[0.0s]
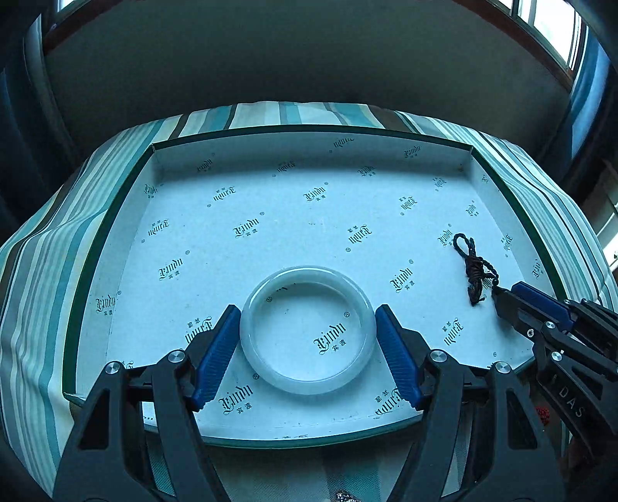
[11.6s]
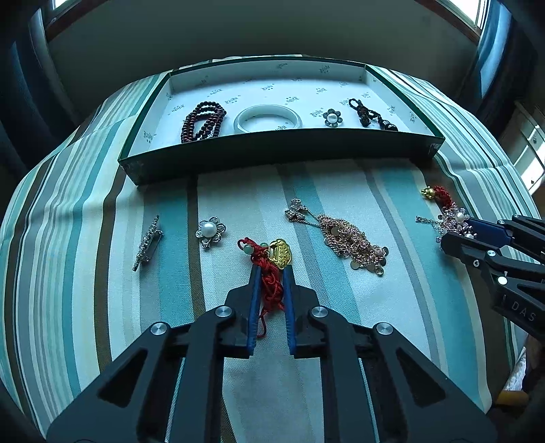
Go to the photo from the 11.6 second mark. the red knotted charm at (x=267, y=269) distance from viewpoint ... 12.3 centimetres
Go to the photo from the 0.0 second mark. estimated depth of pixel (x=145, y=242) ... 15.1 centimetres
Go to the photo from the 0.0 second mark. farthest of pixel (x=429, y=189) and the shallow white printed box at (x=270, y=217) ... pixel (x=429, y=189)
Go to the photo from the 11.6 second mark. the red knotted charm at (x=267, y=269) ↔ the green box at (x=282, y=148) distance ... 9.8 centimetres
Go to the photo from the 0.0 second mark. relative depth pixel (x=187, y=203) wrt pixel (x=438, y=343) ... 5.4 centimetres
